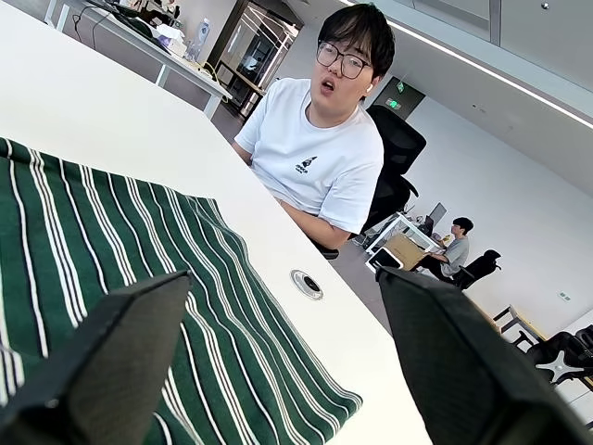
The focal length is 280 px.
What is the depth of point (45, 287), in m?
0.17
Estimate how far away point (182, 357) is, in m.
0.19
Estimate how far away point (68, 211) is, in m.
0.23
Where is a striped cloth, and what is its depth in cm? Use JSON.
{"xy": [85, 232], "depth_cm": 22.0}
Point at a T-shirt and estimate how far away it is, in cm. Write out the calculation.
Location: (321, 171)
Endpoints: (251, 116), (375, 182)
Size in pixels = sqrt((375 - 251)**2 + (182 - 116)**2) = 140 px
Real size ~ 45.3 cm
Depth = focal length * real size / size in pixels = 280 * 45.3 / 140 = 90.6 cm
